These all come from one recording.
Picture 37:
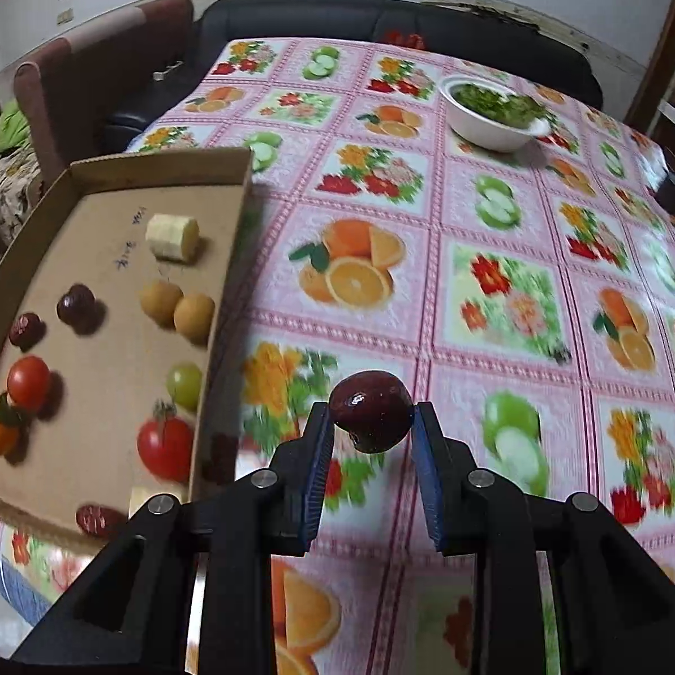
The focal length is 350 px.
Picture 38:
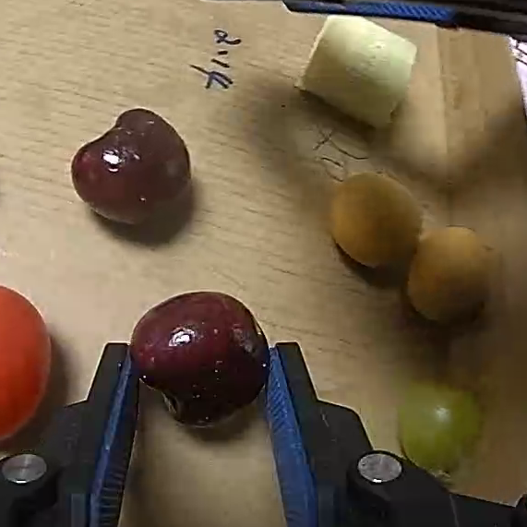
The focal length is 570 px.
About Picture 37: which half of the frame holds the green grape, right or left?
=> left
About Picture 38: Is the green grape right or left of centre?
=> right
